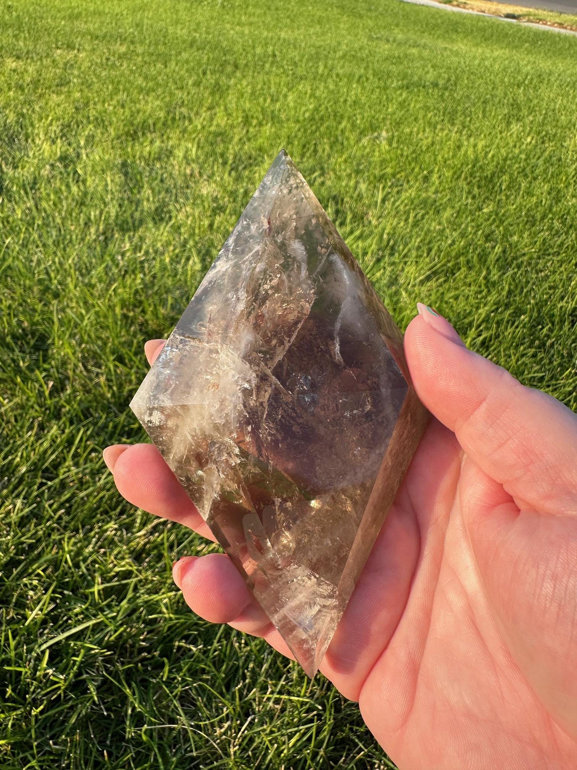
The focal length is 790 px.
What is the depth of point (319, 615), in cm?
18.1
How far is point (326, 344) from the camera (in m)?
0.180
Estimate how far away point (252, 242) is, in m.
0.184
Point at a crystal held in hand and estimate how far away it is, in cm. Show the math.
Location: (288, 409)
Opposite edges: (273, 162), (312, 675)
Size in the image = sqrt((312 - 273)^2 + (675 - 162)^2) = 514 px
Physical size: about 11.7 cm
Distance from the camera = focal length * physical size / size in the image = 790 * 11.7 / 514 = 18.0 cm
